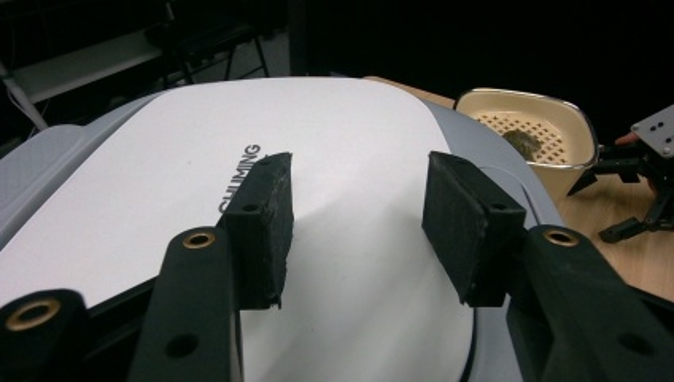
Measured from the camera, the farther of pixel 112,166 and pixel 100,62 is pixel 100,62.
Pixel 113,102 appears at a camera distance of 198cm.
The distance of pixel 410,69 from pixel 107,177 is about 139cm.
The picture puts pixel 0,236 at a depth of 11cm.
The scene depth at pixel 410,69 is 138cm.
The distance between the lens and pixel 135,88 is 203cm.
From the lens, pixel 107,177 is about 13cm away.
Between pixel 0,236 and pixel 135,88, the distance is 230cm.
